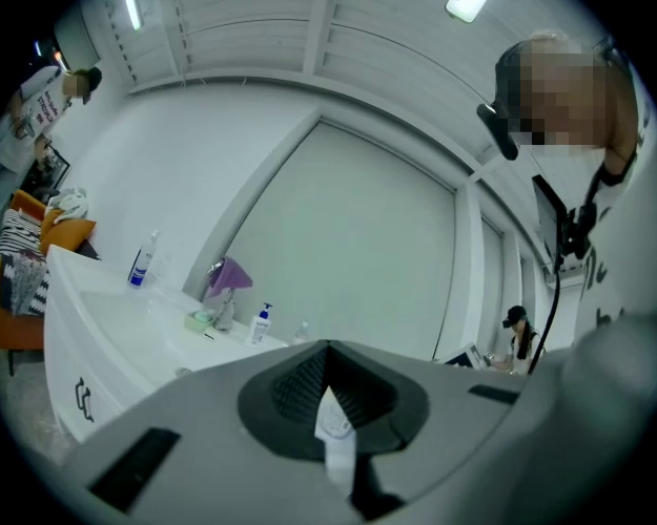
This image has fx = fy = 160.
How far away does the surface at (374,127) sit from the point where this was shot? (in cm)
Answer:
112.5
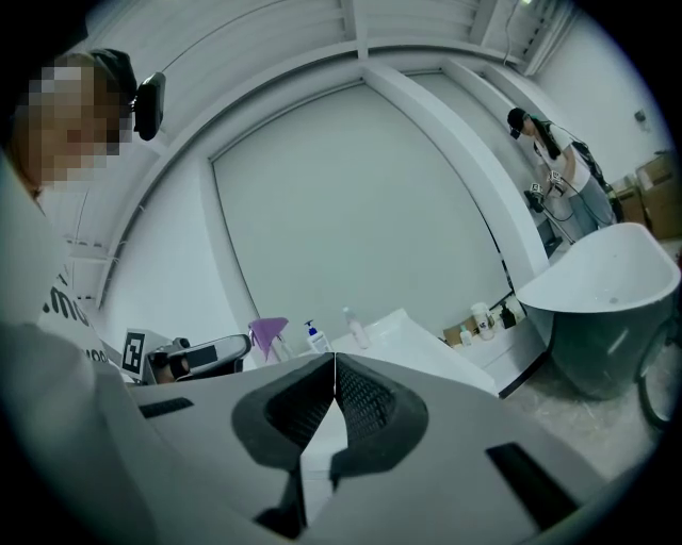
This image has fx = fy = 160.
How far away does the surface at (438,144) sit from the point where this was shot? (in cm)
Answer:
76.2
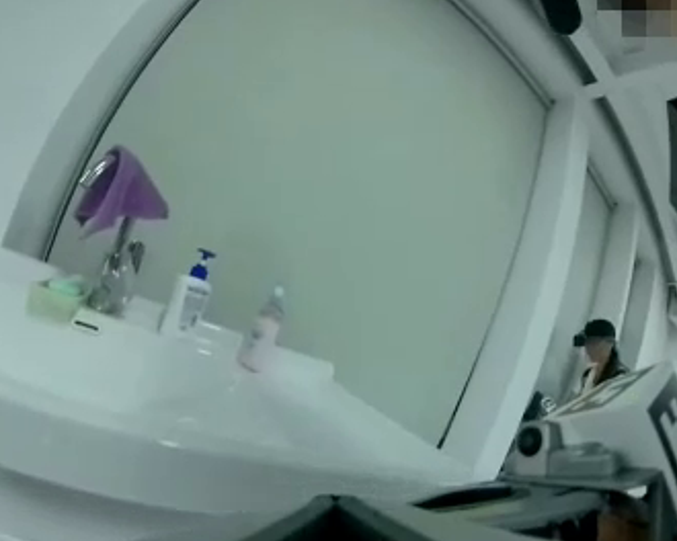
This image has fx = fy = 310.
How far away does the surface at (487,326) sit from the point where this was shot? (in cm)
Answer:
125.5
